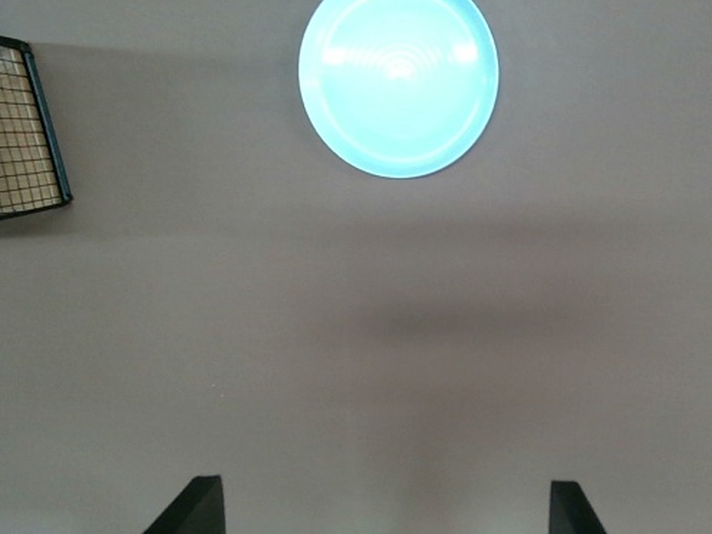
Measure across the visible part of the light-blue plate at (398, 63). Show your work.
Physical span ≈ 18.4 cm
Edges: (299, 71), (497, 71)
Apparent span = 497 − 299 = 198 px
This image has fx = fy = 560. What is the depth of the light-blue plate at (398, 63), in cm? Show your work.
Distance = focal length × physical span ÷ apparent span = 560 × 18.4 ÷ 198 = 52.0 cm
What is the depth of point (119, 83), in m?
0.540
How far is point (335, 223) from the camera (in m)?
0.576
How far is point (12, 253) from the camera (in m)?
0.599
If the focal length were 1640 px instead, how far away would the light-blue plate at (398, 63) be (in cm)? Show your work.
Distance = focal length × physical span ÷ apparent span = 1640 × 18.4 ÷ 198 = 152.4 cm
